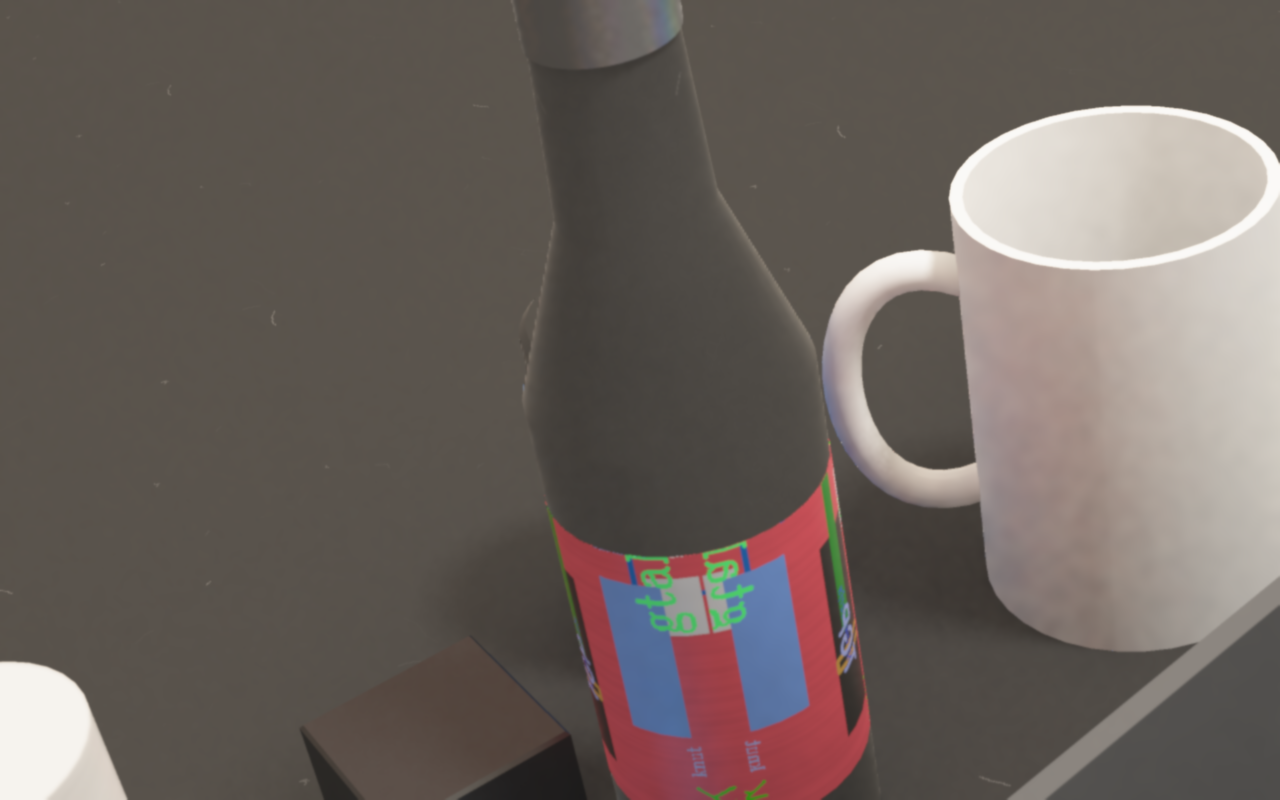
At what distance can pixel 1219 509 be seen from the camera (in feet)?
1.746

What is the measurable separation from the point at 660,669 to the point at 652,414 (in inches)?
2.45

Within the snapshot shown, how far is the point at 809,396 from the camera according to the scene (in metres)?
0.430

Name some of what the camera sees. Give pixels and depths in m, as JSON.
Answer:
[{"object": "mug", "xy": [1103, 371], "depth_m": 0.507}]

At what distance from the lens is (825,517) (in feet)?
1.462

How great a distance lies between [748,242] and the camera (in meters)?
0.425

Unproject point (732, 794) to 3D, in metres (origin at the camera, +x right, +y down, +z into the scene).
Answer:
(0.020, 0.084, 0.465)

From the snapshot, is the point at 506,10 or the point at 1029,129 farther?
the point at 506,10

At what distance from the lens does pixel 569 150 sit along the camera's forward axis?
399mm

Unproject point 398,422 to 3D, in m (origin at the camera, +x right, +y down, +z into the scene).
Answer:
(-0.077, 0.007, 0.697)

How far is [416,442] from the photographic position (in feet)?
2.251

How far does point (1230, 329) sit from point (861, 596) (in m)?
0.133

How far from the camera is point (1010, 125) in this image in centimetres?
79.1

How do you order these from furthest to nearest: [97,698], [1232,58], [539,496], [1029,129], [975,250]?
[1232,58], [539,496], [97,698], [1029,129], [975,250]

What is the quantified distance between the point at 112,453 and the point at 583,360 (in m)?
0.336

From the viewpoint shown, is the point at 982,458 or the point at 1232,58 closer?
the point at 982,458

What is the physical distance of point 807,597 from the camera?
44.6cm

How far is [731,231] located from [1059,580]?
0.579 ft
